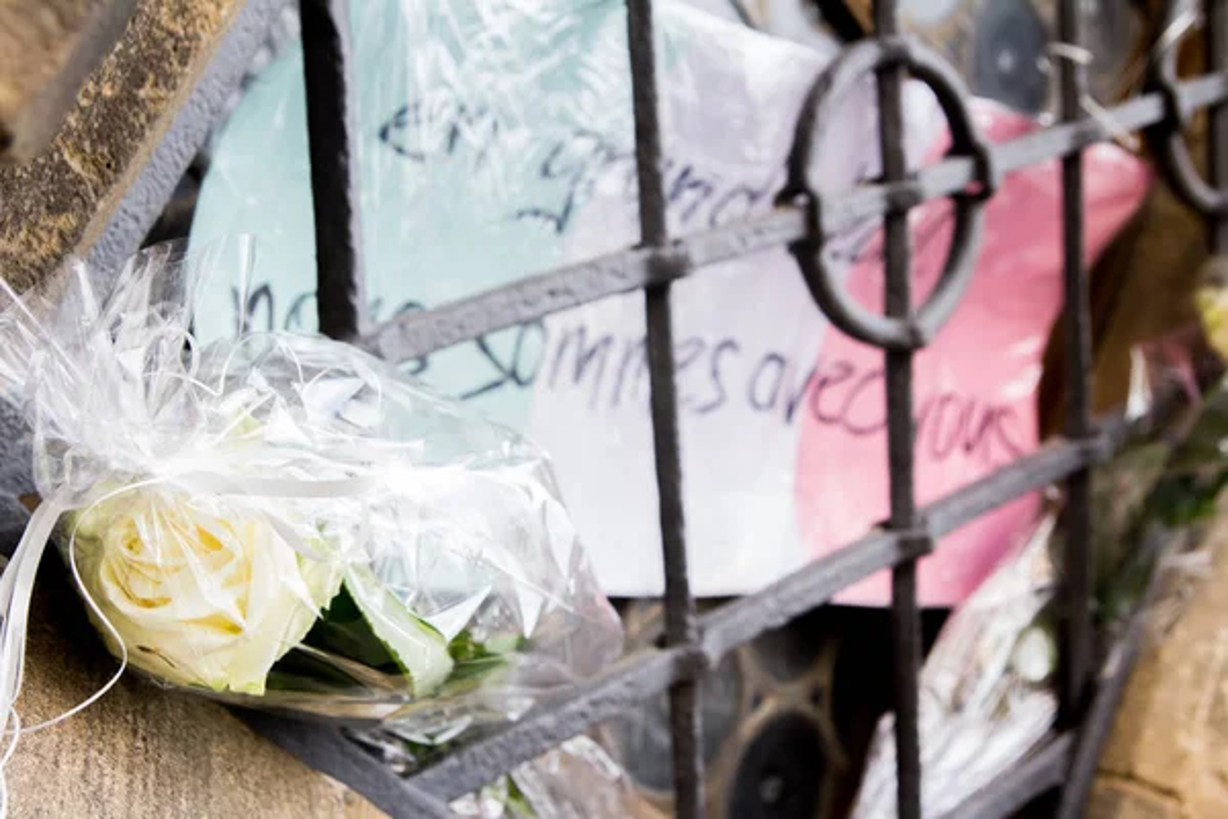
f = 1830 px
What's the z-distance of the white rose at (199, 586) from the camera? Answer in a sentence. Judging by eye, the white rose at (199, 586) is 501 millimeters from the camera.
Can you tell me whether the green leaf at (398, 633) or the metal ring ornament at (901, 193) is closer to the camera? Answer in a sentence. Out of the green leaf at (398, 633) and the metal ring ornament at (901, 193), closest to the camera is the green leaf.
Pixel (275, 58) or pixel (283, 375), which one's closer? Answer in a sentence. Between pixel (283, 375) and pixel (275, 58), the one that comes first in depth is pixel (283, 375).
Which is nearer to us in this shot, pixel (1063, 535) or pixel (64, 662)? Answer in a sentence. In the comparison between pixel (1063, 535) and pixel (64, 662), the closer to the camera is pixel (64, 662).
